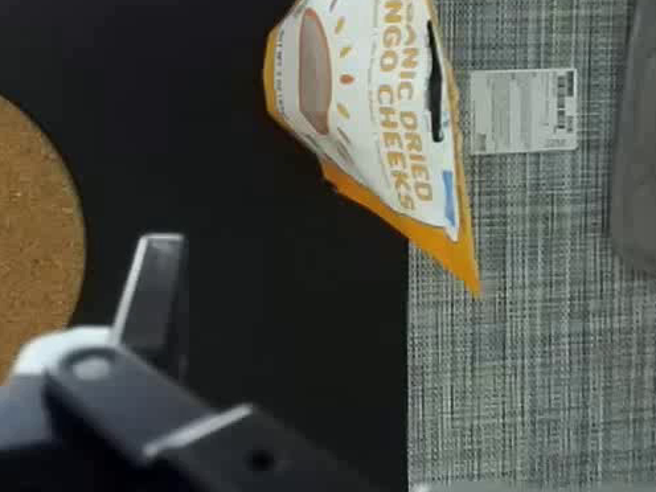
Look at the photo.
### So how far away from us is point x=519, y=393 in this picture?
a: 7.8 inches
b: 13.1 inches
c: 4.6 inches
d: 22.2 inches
d: 22.2 inches

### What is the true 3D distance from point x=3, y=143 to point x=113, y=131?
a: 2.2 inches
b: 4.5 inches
a: 2.2 inches

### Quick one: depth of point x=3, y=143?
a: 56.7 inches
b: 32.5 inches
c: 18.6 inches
c: 18.6 inches

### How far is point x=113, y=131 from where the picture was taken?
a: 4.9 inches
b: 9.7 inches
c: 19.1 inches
c: 19.1 inches

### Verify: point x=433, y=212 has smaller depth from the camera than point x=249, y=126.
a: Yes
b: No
a: Yes

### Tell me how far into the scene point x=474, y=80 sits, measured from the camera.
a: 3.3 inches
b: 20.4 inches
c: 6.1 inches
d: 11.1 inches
b: 20.4 inches

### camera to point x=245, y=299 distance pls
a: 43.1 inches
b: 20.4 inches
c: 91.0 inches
b: 20.4 inches

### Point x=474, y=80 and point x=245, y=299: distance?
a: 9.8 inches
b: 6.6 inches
b: 6.6 inches

